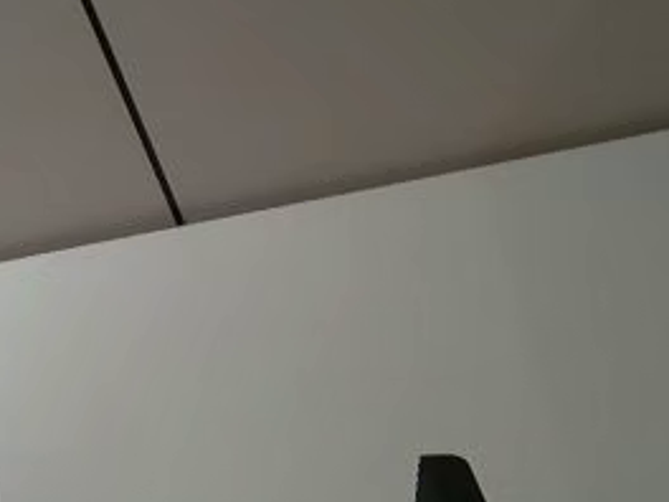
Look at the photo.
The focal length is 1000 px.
How far away from the viewer does the point at (295,465) sit?
[1] 84 cm [2] 19 cm [3] 40 cm [4] 175 cm
Answer:
3
Estimate the distance from the camera to the point at (609,140).
[1] 50 cm [2] 24 cm
Answer:
1
What's the camera's distance to the point at (649,3)?
[1] 31 cm [2] 45 cm [3] 21 cm
Answer:
2
